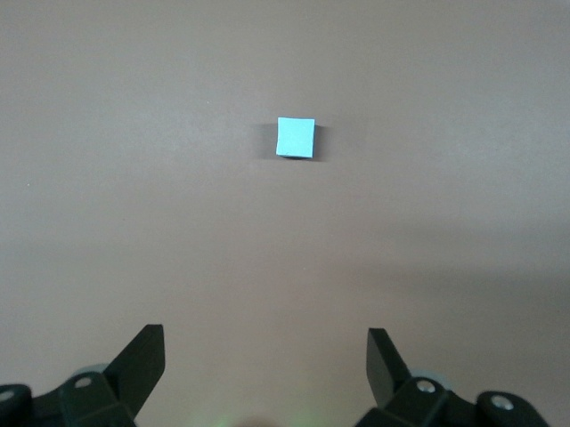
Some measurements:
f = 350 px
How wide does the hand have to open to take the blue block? 0.055 meters.
